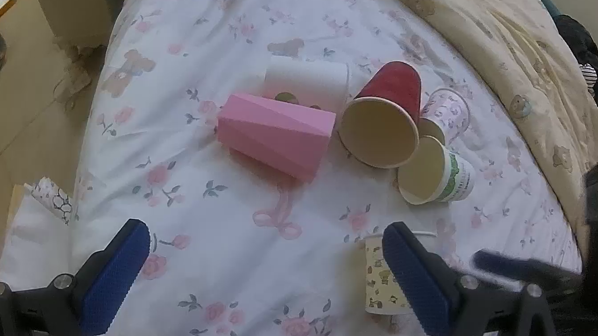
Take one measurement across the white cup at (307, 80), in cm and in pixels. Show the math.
True size ≈ 8.3 cm
Endpoints: (265, 71), (349, 90)
Size in pixels = √((349 − 265)² + (90 − 71)²) = 86 px
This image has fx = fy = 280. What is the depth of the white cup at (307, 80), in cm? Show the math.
Depth = focal length × true size / size in pixels = 280 × 8.3 / 86 = 27.0 cm
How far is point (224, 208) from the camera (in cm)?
23.1
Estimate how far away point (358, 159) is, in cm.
29.1
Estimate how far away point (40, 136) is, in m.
0.696
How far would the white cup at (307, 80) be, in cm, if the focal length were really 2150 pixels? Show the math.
Depth = focal length × true size / size in pixels = 2150 × 8.3 / 86 = 207.5 cm
